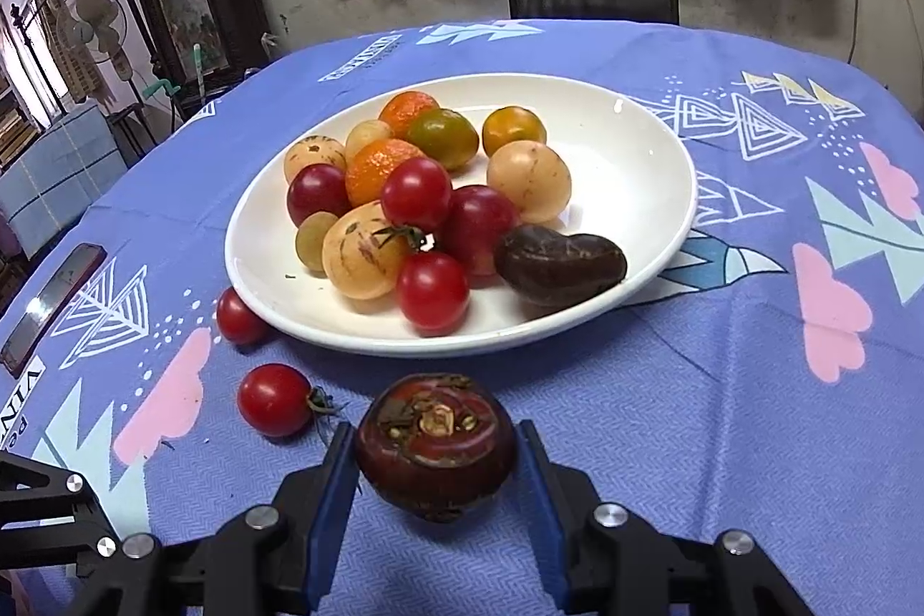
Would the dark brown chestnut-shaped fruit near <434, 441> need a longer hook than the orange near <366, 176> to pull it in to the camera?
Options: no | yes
no
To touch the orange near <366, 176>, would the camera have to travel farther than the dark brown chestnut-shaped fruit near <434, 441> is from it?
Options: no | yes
yes
